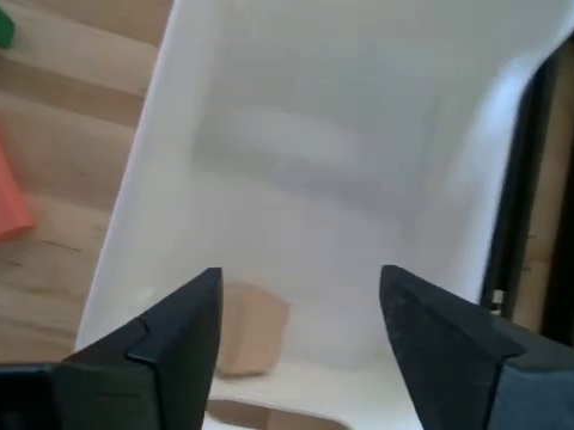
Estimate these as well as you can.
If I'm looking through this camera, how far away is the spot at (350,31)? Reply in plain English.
Approximately 0.211 m.

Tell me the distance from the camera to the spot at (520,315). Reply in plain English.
I'd estimate 0.227 m.

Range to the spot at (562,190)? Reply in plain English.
The depth is 0.236 m.

